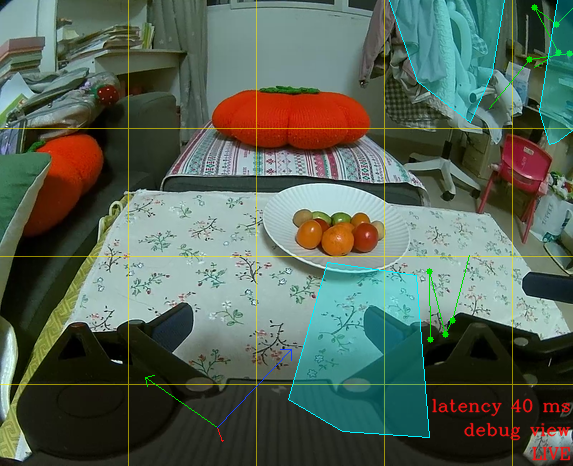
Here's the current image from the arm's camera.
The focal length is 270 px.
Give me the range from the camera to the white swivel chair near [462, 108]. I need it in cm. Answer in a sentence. It's roughly 93.1 centimetres from the lens.
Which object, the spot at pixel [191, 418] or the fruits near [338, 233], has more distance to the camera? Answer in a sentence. The fruits near [338, 233] are further away.
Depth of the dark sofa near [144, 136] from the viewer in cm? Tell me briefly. About 50.9 centimetres from the camera.
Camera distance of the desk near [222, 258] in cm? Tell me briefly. Roughly 36.1 centimetres from the viewpoint.
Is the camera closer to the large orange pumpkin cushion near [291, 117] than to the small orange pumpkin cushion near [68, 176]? No.
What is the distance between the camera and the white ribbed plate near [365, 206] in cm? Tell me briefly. 43.1 centimetres from the camera.
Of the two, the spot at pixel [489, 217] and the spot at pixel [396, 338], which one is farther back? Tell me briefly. Probably the spot at pixel [489, 217].
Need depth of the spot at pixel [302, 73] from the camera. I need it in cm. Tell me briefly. Close to 165.8 centimetres.
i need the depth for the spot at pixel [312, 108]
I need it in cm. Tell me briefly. 48.5 centimetres, roughly.
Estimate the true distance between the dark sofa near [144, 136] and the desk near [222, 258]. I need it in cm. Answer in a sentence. It's about 37.5 centimetres.
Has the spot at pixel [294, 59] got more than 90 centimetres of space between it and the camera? Yes.
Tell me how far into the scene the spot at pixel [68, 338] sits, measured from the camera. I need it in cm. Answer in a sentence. That's 6.6 centimetres.
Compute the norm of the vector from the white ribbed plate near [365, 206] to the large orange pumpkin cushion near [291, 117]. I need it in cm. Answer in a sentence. The distance is about 22.5 centimetres.
